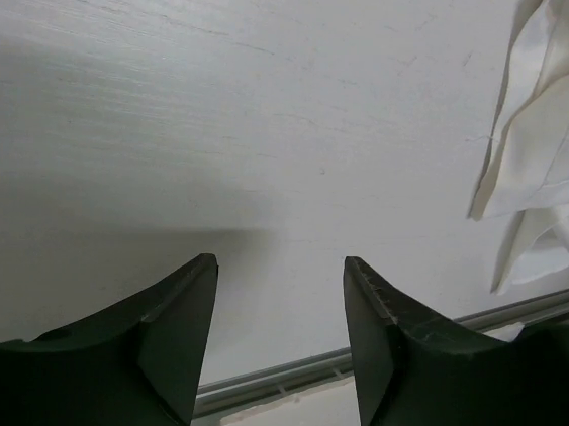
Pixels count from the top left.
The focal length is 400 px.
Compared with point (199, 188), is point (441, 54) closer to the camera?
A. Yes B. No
B. No
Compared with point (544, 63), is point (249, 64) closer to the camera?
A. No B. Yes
B. Yes
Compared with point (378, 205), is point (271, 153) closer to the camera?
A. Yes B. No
A. Yes
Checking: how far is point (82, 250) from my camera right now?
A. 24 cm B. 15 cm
B. 15 cm
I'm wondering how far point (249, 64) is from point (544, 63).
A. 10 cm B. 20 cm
B. 20 cm
